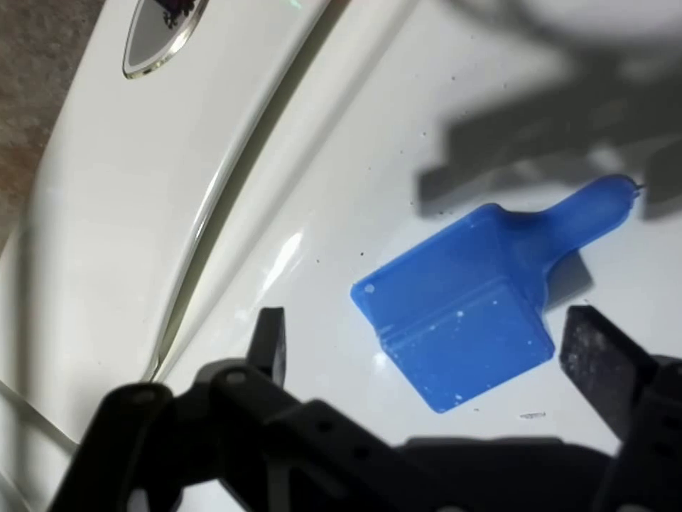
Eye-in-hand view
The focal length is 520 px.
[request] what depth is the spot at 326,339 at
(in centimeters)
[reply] The spot at 326,339 sits about 25.8 centimeters away.
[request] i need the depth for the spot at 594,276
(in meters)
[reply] Somewhere near 0.242 meters.
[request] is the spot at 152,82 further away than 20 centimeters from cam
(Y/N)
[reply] Y
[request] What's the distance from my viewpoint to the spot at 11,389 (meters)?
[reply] 0.341 meters.
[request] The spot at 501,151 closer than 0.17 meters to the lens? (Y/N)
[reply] N
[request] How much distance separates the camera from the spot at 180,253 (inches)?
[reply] Looks like 10.2 inches.
